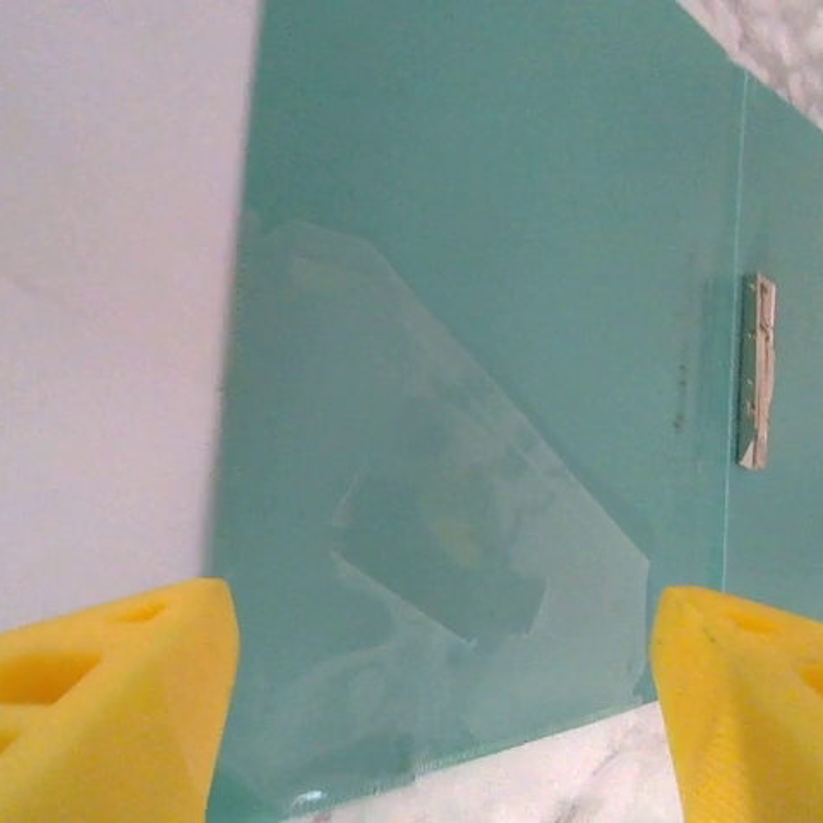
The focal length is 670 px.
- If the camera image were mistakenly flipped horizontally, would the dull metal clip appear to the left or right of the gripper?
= left
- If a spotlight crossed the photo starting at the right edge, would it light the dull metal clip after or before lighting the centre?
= before
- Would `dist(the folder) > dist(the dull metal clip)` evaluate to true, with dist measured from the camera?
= no
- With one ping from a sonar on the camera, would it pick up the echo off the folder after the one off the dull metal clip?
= no
